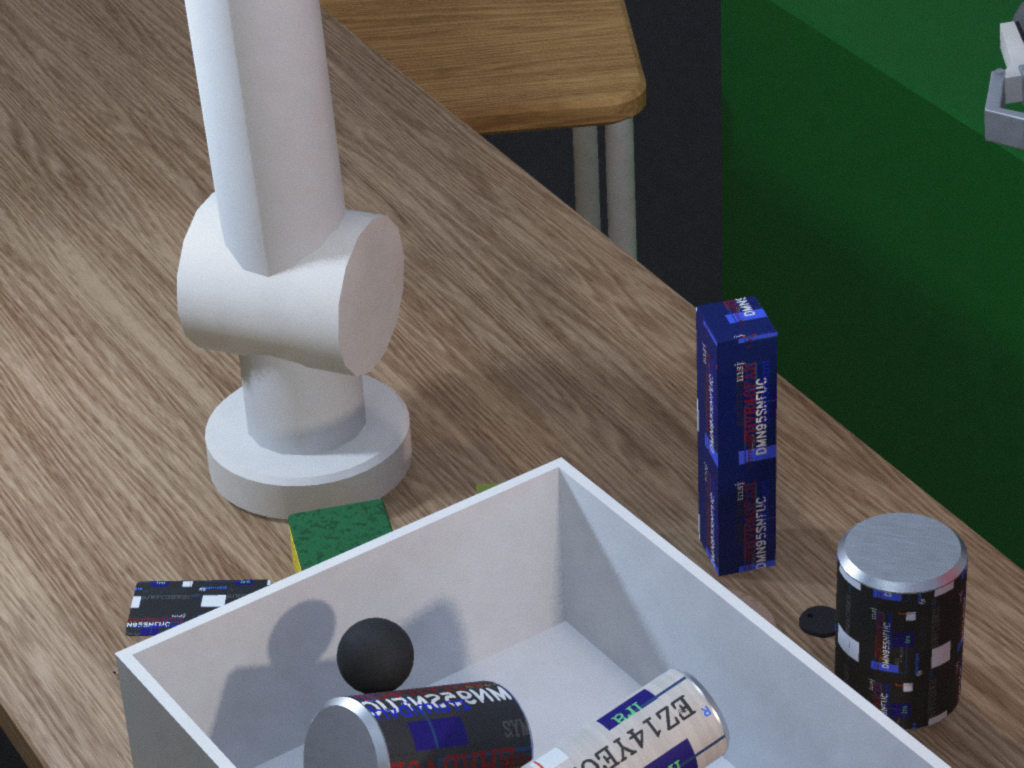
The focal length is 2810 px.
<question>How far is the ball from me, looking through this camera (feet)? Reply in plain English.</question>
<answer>Maybe 5.0 feet.</answer>
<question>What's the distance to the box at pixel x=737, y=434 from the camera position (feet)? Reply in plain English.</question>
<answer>Depth: 5.6 feet.</answer>
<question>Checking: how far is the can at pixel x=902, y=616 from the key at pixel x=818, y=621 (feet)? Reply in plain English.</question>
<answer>0.5 feet</answer>
